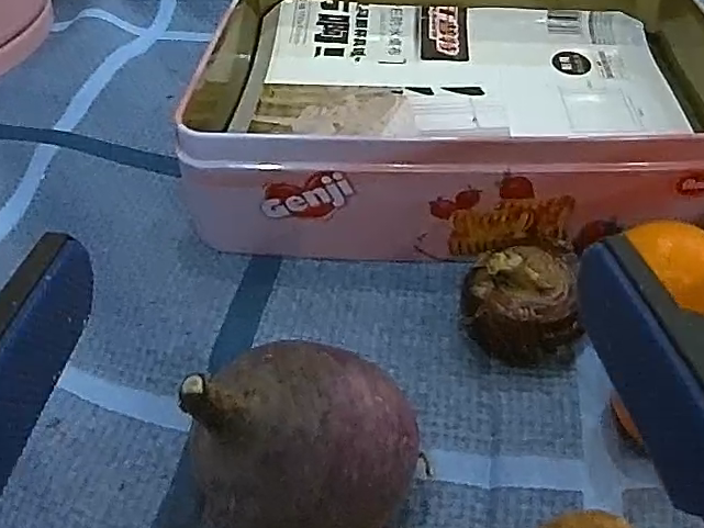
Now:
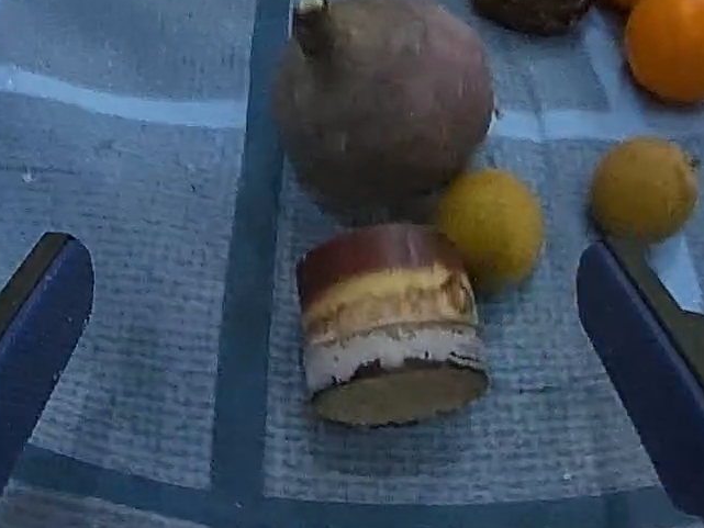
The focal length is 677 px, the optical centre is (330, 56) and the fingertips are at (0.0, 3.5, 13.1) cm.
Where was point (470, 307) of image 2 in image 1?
out of view
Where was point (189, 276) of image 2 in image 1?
out of view
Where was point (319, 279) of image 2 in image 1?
out of view
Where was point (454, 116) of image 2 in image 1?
[346, 500]
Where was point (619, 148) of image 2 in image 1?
[559, 522]
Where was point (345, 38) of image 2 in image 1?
[239, 415]
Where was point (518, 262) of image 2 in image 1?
out of view
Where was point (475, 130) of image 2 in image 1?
[378, 505]
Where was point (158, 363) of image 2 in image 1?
out of view
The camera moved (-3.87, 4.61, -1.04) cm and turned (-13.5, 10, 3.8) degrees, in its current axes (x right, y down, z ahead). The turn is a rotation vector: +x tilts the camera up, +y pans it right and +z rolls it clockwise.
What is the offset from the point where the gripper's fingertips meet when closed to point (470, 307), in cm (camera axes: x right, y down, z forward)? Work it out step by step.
In image 1: out of view, so can't triangulate
Depth ≈ 11.4 cm
Right of the camera ≈ 2.5 cm
Down from the camera ≈ 4.5 cm
From the fingertips = (right, down, depth) − fingertips = (2.5, 4.5, 11.4) − (0.0, 3.5, 13.1) = (2.5, 1.0, -1.7) cm
Would the fingertips close on that exact spot? maybe
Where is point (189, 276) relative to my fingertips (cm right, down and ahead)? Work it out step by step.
In image 1: out of view, so can't triangulate
Depth ≈ 14.5 cm
Right of the camera ≈ -3.2 cm
Down from the camera ≈ 5.0 cm
From the fingertips = (right, down, depth) − fingertips = (-3.2, 5.0, 14.5) − (0.0, 3.5, 13.1) = (-3.2, 1.5, 1.4) cm
Would the fingertips close on that exact spot? no
